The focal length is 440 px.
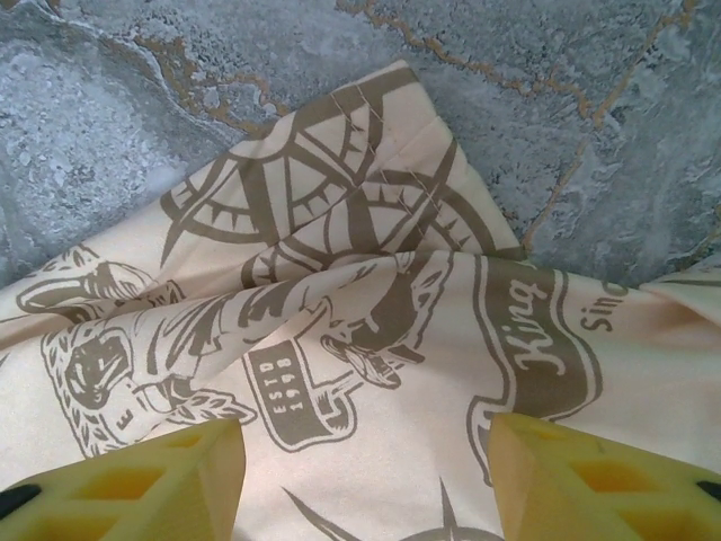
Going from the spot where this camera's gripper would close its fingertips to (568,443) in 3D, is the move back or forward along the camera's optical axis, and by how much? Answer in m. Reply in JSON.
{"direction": "back", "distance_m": 0.018}

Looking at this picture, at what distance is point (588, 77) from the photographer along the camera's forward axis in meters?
0.10

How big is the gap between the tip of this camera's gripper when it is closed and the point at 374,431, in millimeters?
30

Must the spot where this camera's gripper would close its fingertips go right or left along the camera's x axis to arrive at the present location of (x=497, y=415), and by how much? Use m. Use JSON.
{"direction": "right", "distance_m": 0.026}

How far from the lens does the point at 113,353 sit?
12.3 centimetres

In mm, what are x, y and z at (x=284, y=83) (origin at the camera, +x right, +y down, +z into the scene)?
(-21, -50, 116)

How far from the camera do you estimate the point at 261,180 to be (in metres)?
0.12

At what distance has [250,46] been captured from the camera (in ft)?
0.38

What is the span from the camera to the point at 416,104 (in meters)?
0.11

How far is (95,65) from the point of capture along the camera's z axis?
12.5cm

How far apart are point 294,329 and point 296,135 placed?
52mm

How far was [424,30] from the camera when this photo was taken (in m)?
0.11

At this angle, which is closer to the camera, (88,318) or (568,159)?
(568,159)

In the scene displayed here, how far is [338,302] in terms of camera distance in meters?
0.12

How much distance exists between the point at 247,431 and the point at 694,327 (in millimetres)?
120

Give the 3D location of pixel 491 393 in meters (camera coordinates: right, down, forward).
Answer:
(0.033, 0.031, 0.112)

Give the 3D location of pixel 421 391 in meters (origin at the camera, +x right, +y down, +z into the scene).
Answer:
(0.016, 0.032, 0.117)

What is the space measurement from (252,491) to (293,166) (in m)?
0.10

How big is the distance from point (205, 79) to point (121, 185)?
0.04m

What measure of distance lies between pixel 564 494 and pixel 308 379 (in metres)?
0.08

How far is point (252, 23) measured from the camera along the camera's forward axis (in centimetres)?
11.5

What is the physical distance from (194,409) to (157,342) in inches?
0.96

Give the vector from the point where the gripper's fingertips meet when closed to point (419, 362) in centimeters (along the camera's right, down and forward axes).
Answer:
(1.4, -1.2, 2.2)

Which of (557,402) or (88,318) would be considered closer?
(557,402)
